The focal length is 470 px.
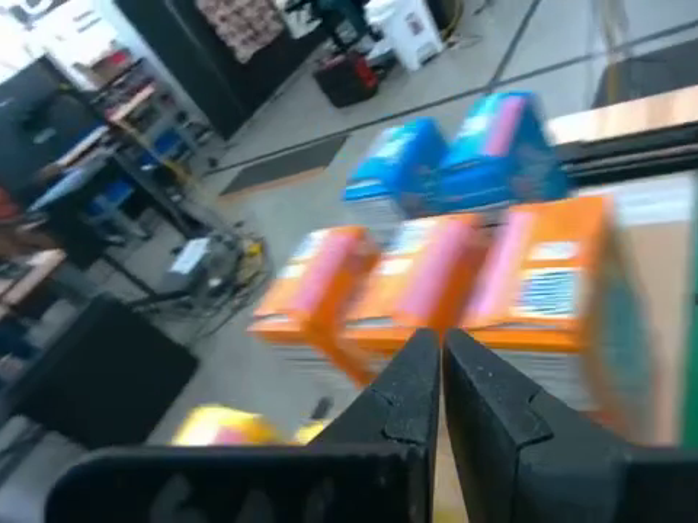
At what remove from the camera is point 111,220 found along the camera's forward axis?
3953mm

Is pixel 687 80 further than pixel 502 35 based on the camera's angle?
No

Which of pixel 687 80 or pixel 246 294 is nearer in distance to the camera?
pixel 687 80

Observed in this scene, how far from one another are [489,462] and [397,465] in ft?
0.13

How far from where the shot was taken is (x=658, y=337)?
0.798 feet

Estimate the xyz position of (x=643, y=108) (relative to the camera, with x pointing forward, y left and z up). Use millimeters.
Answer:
(613, -407, 213)

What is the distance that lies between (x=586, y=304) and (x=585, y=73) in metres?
2.80

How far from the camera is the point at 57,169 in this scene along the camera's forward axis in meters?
3.13

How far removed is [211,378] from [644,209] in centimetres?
232.7

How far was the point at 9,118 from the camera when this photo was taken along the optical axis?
2.78 metres

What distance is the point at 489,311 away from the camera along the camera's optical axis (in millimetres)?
163

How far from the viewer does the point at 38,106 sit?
274.1cm

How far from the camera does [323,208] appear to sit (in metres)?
3.03

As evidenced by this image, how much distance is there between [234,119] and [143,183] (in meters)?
2.67

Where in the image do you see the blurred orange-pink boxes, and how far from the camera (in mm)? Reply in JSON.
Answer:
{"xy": [435, 284], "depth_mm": 194}

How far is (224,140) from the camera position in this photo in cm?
542.4

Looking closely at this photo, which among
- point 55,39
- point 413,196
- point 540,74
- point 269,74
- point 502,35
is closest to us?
point 413,196

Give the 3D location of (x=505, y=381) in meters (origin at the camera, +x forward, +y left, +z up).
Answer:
(0.074, -0.025, -0.020)
